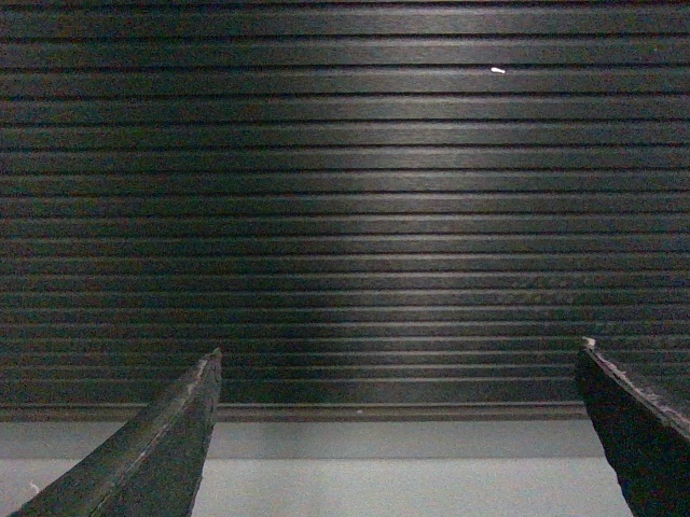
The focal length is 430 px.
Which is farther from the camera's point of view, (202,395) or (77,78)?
(77,78)

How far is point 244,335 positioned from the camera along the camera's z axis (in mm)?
484

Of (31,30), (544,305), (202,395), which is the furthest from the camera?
(544,305)

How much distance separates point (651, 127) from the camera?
1.233 ft

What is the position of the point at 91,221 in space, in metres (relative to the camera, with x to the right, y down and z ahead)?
(-0.255, -0.044, 0.414)

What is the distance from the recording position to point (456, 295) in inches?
18.26

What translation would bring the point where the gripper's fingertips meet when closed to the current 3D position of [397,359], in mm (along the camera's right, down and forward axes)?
(40, 85, 404)

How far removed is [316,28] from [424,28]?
0.086 metres

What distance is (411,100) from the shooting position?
0.364 metres

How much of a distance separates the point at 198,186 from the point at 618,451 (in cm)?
38.4

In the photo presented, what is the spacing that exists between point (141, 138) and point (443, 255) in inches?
11.89

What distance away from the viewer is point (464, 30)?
13.55 inches

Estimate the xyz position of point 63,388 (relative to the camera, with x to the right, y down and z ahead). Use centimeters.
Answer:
(-34.9, 14.5, 51.2)

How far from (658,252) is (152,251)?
0.509m

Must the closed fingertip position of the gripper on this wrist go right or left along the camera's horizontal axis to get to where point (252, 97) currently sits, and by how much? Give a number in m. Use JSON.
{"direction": "left", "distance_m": 0.095}

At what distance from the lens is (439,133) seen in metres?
0.379

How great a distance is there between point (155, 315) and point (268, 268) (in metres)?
0.140

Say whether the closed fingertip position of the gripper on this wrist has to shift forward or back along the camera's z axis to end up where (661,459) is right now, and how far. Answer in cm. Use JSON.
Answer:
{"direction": "back", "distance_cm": 2.9}

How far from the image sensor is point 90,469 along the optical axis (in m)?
0.067

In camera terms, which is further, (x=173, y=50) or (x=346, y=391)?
(x=346, y=391)

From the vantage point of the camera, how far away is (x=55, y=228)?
0.419 m

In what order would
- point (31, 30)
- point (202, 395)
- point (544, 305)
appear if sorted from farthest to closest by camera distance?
1. point (544, 305)
2. point (31, 30)
3. point (202, 395)

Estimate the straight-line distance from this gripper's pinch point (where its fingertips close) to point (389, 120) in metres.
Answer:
0.310

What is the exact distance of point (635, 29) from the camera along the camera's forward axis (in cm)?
34.5

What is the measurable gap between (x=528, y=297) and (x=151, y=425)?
0.448 metres

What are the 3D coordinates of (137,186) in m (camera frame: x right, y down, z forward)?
(-0.201, -0.074, 0.397)

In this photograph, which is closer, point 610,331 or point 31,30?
point 31,30
